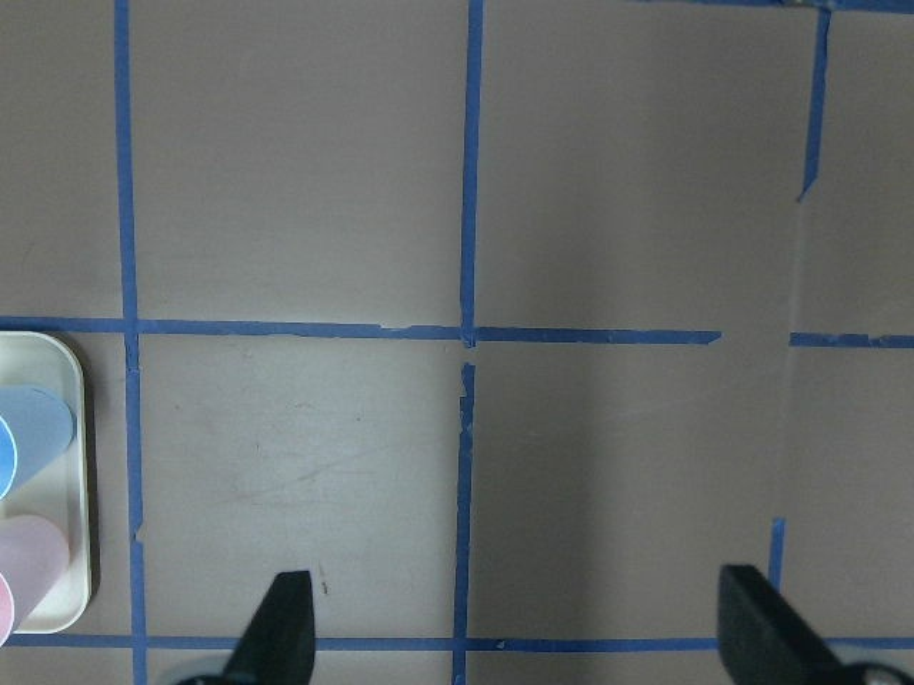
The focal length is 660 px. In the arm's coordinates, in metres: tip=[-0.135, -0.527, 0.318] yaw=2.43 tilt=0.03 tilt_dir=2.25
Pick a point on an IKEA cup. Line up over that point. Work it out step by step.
IKEA cup: at (36, 420)
Spot straight below the gripper: (464, 374)
Gap right in the image ≈ -0.274 m
Gap up in the image ≈ -0.016 m
Image right, in the arm's axes = (cos(yaw), sin(yaw)) = (cos(2.43), sin(2.43)) = (-0.757, 0.653)
Image up, in the arm's axes = (-sin(yaw), cos(yaw)) = (-0.653, -0.757)
Move = gap right × image right + gap up × image up = -0.274 × (-0.757, 0.653) + (-0.016) × (-0.653, -0.757) = (0.218, -0.167) m
New position = tip + move = (-0.135, -0.527) + (0.218, -0.167) = (0.083, -0.694) m
Length of the move = √(0.218² + (-0.167)²) = 0.275 m
Lined up before the move (within 0.02 m)? 0.275 ≥ 0.02, so no
